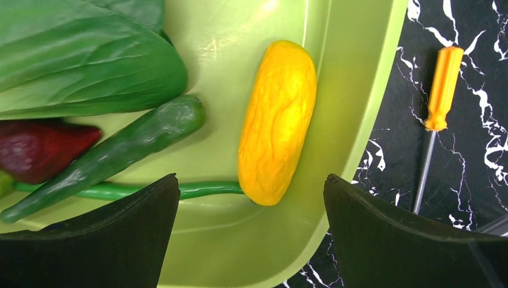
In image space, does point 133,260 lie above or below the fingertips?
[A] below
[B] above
A

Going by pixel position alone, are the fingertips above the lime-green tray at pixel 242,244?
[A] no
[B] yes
B

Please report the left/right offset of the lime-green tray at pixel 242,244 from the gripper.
0.008 m left

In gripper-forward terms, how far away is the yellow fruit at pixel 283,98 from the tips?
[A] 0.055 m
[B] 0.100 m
A

